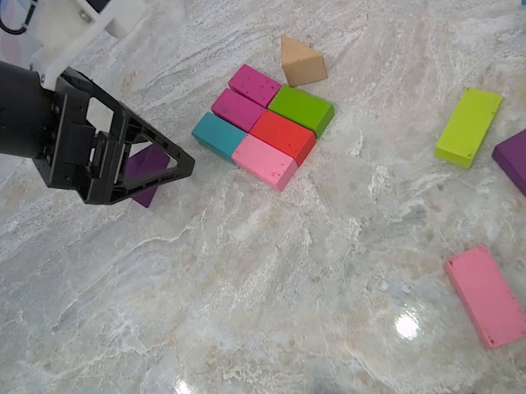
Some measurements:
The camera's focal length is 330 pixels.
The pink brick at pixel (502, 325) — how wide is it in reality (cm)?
3.1 centimetres
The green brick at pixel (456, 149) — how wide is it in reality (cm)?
2.9 centimetres
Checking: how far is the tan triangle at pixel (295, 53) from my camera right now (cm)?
32.7 centimetres
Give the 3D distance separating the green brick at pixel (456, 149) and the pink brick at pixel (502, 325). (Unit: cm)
12.7 centimetres
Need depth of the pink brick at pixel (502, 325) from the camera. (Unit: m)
0.216 metres
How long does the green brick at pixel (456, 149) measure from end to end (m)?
0.064 metres
